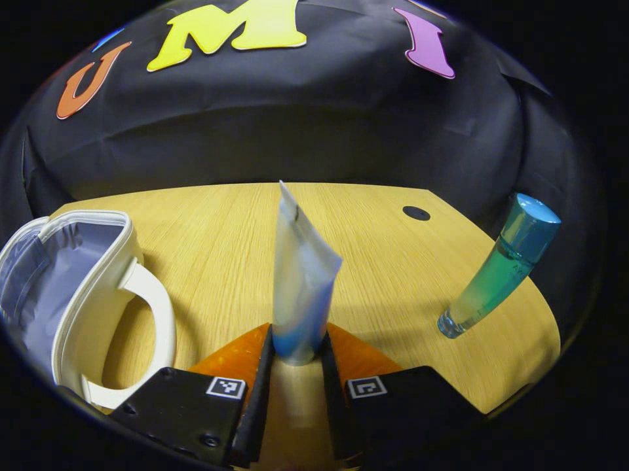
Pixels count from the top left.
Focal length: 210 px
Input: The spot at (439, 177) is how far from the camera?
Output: 18 inches.
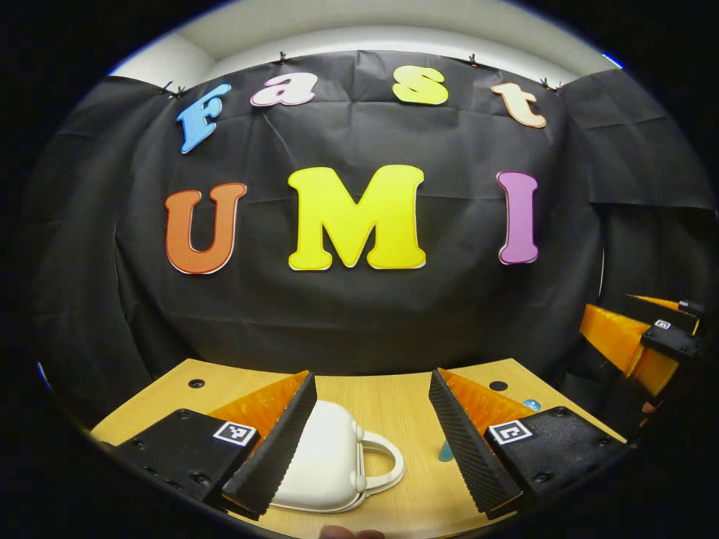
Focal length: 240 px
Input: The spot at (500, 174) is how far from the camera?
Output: 21 inches.
